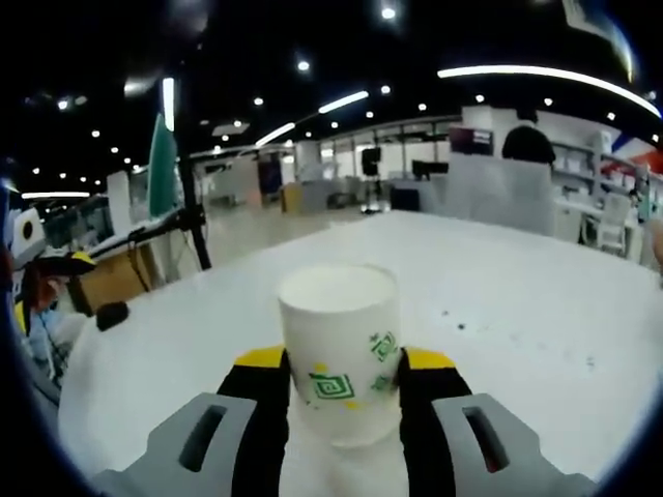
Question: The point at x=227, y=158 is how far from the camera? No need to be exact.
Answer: 202 in.

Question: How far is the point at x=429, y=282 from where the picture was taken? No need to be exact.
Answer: 14 in.

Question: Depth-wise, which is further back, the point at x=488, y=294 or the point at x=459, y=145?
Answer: The point at x=459, y=145.

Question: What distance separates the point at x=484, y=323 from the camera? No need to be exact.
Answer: 9 in.

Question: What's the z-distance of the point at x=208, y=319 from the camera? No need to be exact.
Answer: 11 in.

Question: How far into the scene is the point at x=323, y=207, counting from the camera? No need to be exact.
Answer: 218 in.

